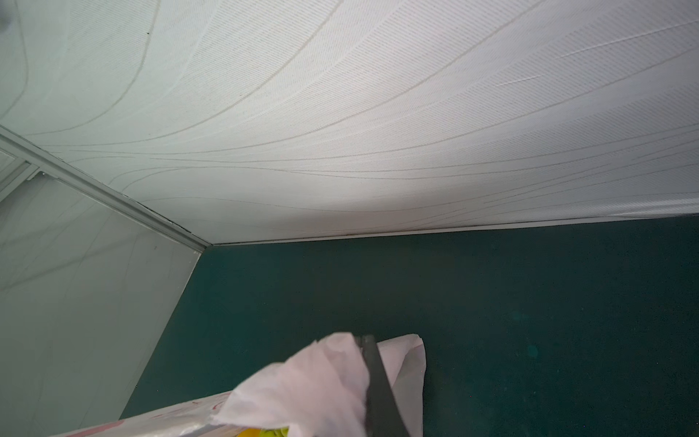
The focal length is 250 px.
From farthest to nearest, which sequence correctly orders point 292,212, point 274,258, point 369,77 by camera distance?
1. point 274,258
2. point 292,212
3. point 369,77

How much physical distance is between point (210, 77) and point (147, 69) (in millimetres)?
85

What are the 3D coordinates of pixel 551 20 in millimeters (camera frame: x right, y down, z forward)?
(150, -137, 187)

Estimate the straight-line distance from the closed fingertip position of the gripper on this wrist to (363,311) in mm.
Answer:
374

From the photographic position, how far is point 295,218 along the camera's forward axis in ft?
1.72

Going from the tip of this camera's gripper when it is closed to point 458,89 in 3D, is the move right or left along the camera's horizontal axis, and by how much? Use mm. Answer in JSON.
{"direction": "right", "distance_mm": 104}

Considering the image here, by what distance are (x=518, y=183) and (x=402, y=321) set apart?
26.5 centimetres

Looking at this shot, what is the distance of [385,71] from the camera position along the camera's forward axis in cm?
24.1

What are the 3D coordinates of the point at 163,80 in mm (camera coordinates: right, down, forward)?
(-236, -152, 301)

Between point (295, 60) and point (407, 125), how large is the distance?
136mm

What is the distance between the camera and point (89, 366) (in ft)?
1.79

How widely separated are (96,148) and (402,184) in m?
0.56

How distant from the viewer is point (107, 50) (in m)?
0.28

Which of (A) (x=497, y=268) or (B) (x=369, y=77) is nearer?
(B) (x=369, y=77)

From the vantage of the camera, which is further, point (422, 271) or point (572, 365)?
point (422, 271)

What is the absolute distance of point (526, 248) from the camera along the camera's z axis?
39.5 cm

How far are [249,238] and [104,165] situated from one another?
1.042ft

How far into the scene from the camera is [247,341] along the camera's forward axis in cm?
51.6

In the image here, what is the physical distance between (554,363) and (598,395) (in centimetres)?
4.4

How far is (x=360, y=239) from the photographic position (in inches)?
21.08

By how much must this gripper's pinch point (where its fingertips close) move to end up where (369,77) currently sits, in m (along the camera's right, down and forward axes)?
(0.016, -0.178, 0.155)

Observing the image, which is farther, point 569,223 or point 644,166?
point 569,223

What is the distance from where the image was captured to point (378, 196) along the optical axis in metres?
0.41

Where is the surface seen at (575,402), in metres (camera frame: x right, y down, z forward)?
(0.259, 0.210, 0.288)

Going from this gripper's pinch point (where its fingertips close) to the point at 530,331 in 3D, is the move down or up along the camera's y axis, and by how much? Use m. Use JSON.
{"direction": "down", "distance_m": 0.103}

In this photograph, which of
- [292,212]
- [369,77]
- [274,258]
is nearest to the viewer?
[369,77]

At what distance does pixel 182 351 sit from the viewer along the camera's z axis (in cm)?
57.4
